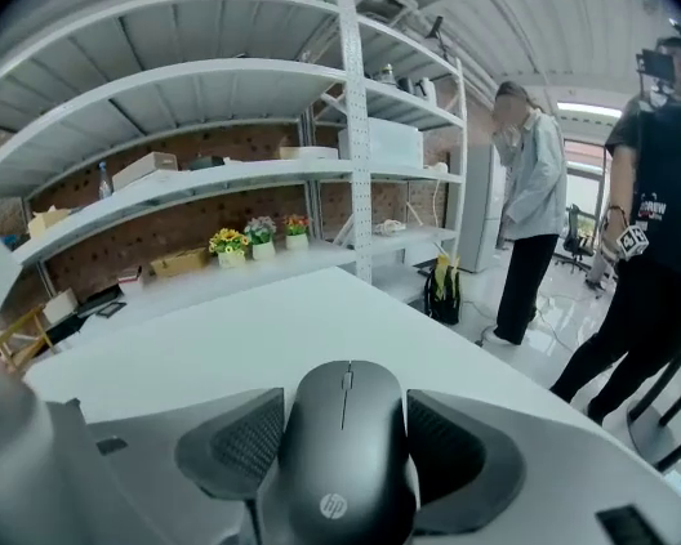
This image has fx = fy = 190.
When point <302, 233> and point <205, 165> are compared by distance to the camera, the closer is point <205, 165>.
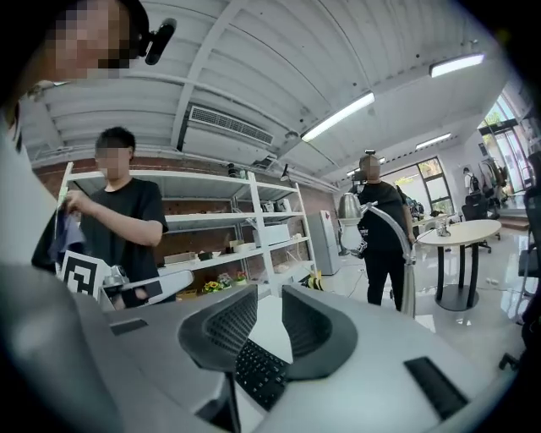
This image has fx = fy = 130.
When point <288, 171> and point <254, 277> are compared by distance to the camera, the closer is point <254, 277>.
